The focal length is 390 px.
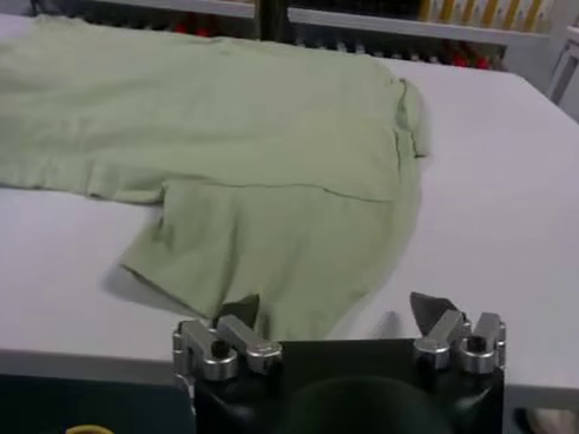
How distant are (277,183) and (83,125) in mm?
198

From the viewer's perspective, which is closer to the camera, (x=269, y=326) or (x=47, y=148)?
(x=269, y=326)

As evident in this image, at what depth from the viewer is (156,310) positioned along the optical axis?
227 mm

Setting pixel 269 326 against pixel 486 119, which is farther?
pixel 486 119

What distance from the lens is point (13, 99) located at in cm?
40.4

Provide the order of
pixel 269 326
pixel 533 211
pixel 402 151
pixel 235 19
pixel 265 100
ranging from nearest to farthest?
pixel 269 326, pixel 533 211, pixel 402 151, pixel 265 100, pixel 235 19

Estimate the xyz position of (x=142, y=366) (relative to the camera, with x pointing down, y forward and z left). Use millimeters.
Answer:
(78, 208, 76)

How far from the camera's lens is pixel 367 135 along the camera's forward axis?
15.71 inches

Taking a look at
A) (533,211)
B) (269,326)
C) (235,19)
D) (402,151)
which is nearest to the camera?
(269,326)

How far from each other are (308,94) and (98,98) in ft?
0.752

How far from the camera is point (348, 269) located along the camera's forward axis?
0.826 ft

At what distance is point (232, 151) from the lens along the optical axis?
35.7 centimetres

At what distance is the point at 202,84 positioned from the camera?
1.554ft

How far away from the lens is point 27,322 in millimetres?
218

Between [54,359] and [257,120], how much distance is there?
0.917 feet

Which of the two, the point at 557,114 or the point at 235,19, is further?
the point at 235,19

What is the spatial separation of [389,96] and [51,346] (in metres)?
0.434

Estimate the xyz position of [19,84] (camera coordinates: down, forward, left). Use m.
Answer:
(-0.140, 0.434, 0.283)

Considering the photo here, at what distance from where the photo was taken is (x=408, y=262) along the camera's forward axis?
0.857ft

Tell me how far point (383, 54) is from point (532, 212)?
128.1 cm

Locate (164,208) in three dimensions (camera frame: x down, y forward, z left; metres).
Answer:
(-0.006, 0.282, 0.087)

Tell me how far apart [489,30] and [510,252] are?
1.238 meters

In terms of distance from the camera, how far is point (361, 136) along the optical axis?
39.6 centimetres
